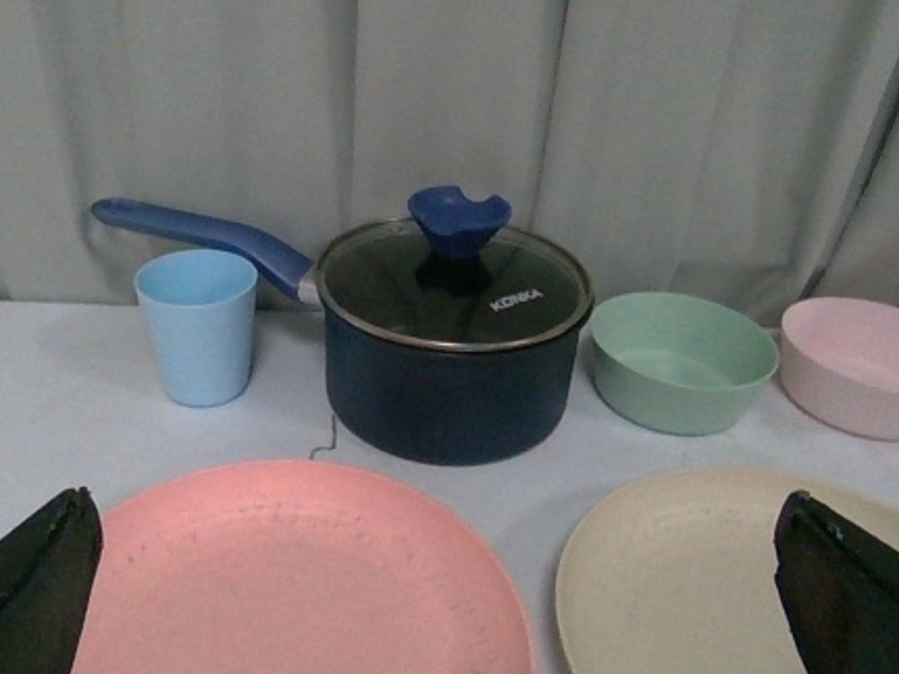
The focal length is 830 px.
Operator: What is the separation between the fingertips and the pink plate seen at x=292, y=633? (in mm)
Robot: 322 millimetres.
